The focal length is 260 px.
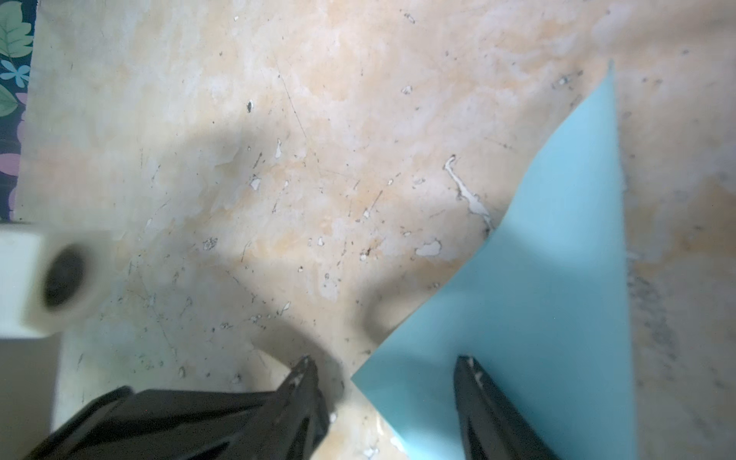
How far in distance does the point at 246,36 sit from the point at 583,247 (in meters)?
0.199

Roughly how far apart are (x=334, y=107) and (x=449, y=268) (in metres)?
0.088

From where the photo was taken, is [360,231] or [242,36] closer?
[360,231]

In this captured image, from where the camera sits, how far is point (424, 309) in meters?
0.101

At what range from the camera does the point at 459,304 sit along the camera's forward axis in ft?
0.298

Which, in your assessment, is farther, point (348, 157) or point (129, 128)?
point (129, 128)

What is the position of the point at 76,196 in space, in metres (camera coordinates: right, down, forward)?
(-0.299, -0.026, 0.254)

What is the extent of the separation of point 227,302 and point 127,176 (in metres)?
0.157

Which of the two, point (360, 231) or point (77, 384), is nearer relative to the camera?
point (360, 231)

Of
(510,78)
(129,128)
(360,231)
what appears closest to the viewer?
(510,78)

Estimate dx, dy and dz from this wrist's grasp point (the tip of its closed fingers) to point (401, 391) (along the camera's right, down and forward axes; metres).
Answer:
(0.008, 0.011, 0.006)

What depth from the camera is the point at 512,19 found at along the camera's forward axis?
93 millimetres

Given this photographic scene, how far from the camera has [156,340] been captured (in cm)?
18.0

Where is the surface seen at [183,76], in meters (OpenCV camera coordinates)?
(-0.141, -0.100, 0.185)

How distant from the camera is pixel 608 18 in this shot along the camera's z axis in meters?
0.081

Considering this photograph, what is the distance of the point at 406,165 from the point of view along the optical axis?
0.107 metres

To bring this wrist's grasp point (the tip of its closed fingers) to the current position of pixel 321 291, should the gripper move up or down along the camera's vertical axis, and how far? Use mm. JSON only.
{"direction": "up", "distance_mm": 21}

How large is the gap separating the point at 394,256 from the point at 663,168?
0.285 ft

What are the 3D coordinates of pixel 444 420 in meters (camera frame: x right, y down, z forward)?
(0.023, 0.065, 0.091)

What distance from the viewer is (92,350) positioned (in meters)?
0.220

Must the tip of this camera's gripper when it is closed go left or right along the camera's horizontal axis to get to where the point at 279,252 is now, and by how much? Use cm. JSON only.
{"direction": "left", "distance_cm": 5.2}

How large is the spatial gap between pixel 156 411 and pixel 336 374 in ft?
0.213

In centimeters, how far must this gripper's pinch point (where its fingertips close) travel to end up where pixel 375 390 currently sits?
1.8

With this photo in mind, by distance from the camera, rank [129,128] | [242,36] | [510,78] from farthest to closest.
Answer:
[129,128] > [242,36] > [510,78]

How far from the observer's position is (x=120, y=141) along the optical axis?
0.223m

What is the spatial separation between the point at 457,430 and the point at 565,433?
0.032m

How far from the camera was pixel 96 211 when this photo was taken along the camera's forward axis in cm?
23.2
